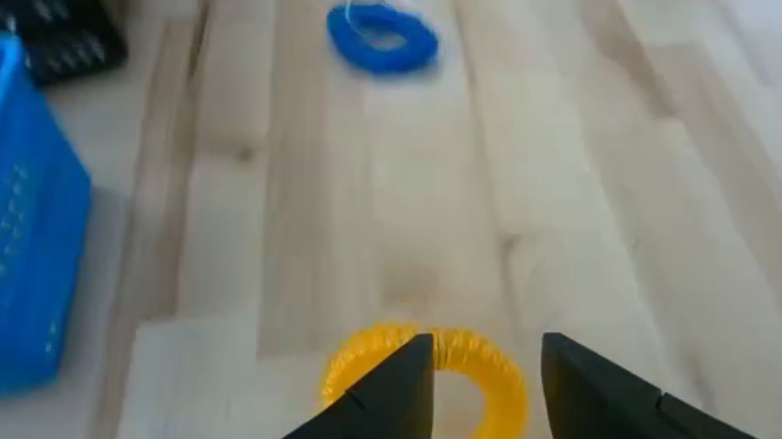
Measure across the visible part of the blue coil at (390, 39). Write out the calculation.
Actual size ≈ 5.2 cm
Edges: (330, 37), (437, 41)
Size in pixels = √((437 − 330)² + (41 − 37)²) = 107 px
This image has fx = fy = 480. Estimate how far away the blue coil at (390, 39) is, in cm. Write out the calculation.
Depth = focal length × actual size ÷ size in pixels = 480 × 5.2 ÷ 107 = 23.3 cm
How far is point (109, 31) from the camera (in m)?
0.21
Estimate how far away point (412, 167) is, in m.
0.19
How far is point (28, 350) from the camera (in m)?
0.14
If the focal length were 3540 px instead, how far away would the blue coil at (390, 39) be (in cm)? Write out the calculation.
Depth = focal length × actual size ÷ size in pixels = 3540 × 5.2 ÷ 107 = 172.0 cm
